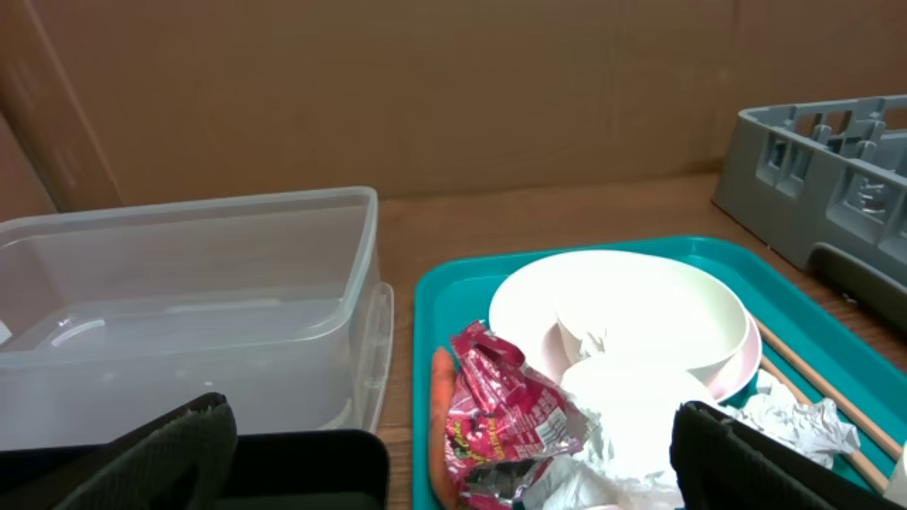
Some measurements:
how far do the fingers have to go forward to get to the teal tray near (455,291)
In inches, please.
11.4 inches
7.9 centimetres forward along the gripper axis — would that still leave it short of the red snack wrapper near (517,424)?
Yes
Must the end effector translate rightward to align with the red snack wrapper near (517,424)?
Yes
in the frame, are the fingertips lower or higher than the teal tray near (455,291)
Lower
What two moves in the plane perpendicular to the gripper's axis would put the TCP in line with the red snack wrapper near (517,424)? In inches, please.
1.4 inches right, then 4.7 inches down
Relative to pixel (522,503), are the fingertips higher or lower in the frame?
Higher
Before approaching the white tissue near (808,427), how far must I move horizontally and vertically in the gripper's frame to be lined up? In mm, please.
184 millimetres right, then 111 millimetres down
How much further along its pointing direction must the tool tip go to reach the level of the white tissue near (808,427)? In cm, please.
10.3 centimetres
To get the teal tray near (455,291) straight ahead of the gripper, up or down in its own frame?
Down
